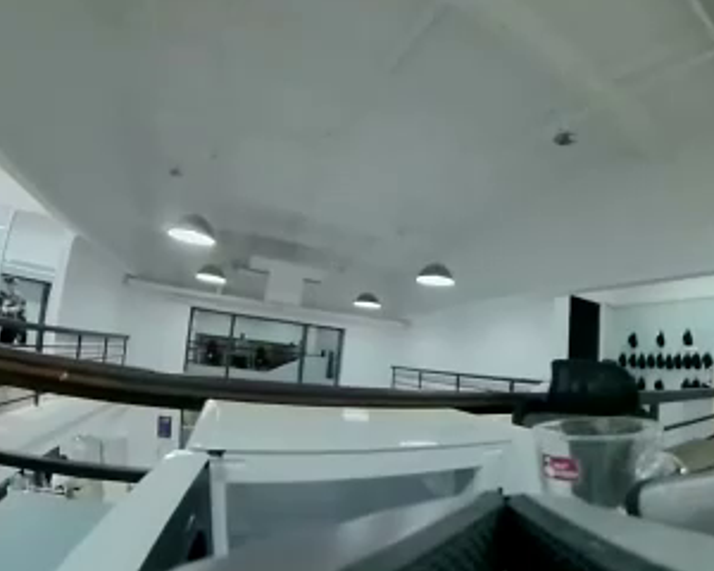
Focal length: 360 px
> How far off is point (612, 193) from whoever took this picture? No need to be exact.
3.5 m.
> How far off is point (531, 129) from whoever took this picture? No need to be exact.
3.4 m.
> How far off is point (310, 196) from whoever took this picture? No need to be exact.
5.9 m.
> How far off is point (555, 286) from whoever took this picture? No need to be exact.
4.2 m.
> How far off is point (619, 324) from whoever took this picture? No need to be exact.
4.6 m.
